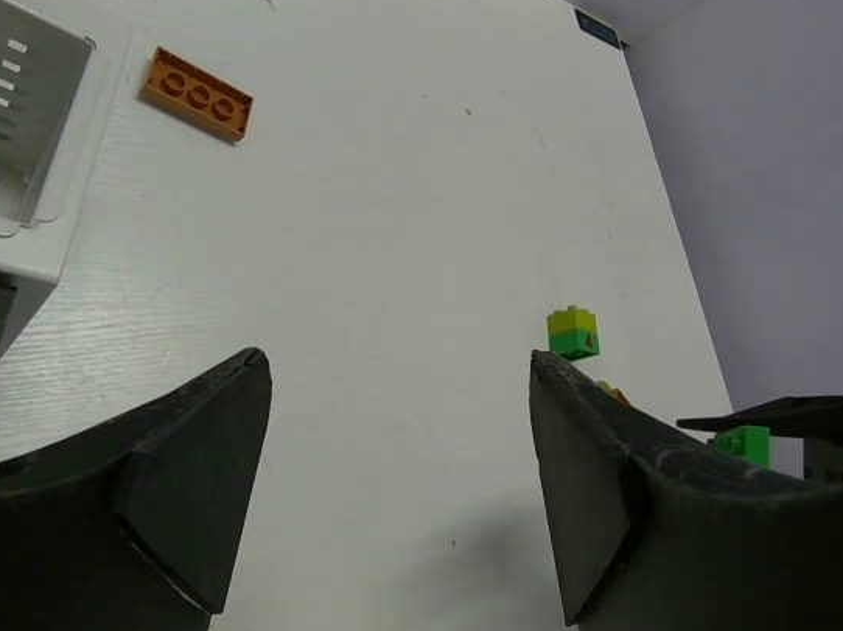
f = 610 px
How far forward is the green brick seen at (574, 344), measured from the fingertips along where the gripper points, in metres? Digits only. 0.226
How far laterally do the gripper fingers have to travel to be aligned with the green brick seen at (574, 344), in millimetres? 141 right
